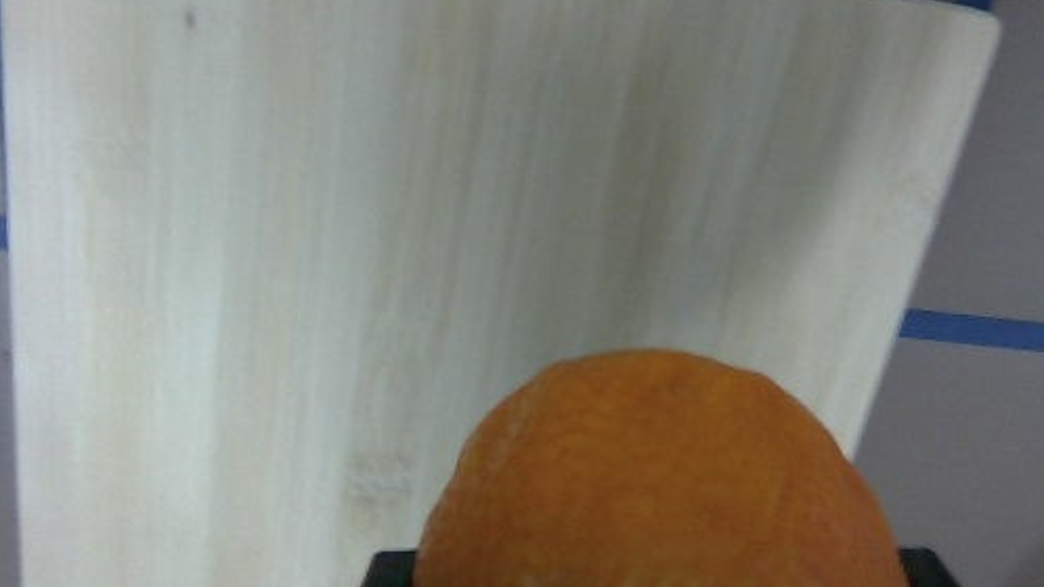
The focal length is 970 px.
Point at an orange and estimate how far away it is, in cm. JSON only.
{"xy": [657, 556], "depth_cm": 12.1}
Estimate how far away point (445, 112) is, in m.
0.252
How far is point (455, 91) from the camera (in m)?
0.251
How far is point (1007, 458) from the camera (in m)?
0.324
